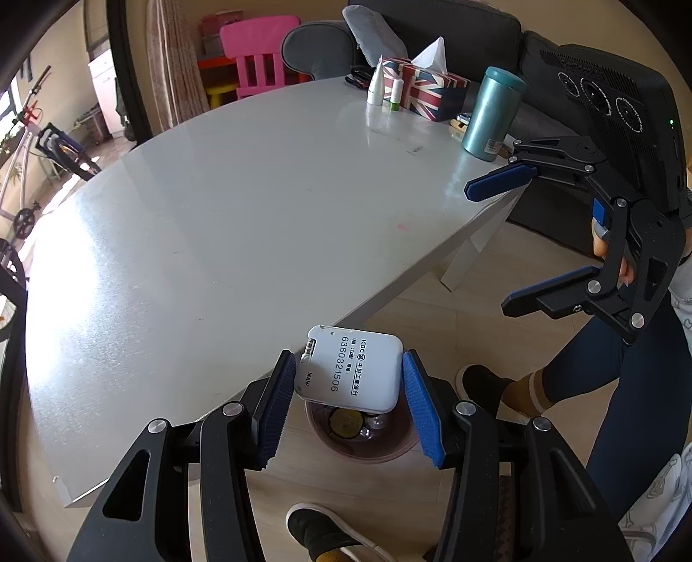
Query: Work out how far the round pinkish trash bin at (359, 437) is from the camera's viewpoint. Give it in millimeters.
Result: The round pinkish trash bin at (359, 437) sits about 534 mm away.
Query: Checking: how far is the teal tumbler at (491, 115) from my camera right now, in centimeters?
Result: It's about 29 cm away.
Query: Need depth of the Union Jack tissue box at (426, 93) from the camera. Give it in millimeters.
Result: About 377 mm from the camera.
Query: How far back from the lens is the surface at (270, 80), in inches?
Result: Its depth is about 35 in.
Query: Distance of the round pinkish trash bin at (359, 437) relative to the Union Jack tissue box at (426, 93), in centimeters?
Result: Approximately 72 cm.
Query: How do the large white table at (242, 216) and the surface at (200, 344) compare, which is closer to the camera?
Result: That's the surface at (200, 344).
